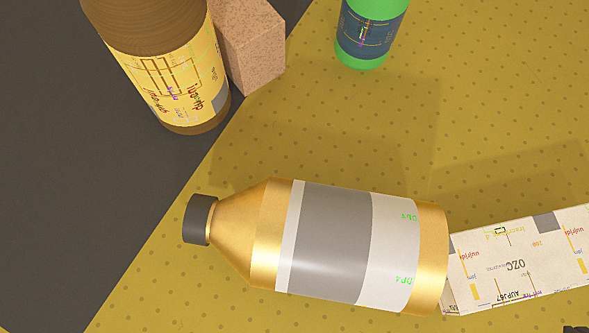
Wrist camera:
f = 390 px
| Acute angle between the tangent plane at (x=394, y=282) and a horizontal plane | 36 deg |
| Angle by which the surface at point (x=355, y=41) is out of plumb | 0 deg |
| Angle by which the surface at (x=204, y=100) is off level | 90 deg |
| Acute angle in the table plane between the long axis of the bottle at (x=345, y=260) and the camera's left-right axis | 9 deg |
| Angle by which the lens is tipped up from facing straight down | 19 deg |
